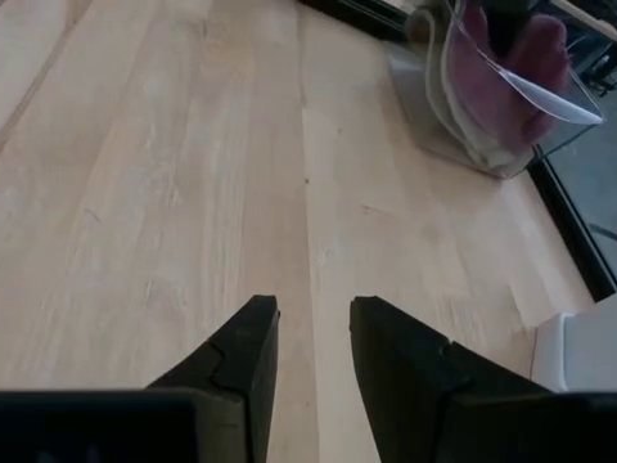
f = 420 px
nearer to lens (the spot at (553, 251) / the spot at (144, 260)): The spot at (144, 260).
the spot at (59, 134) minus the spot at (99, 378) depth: 2.5 in.
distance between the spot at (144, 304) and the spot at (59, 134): 4.7 in.
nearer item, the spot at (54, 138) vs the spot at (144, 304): The spot at (144, 304).
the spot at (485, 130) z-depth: 17.2 in.
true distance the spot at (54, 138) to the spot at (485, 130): 15.3 in.
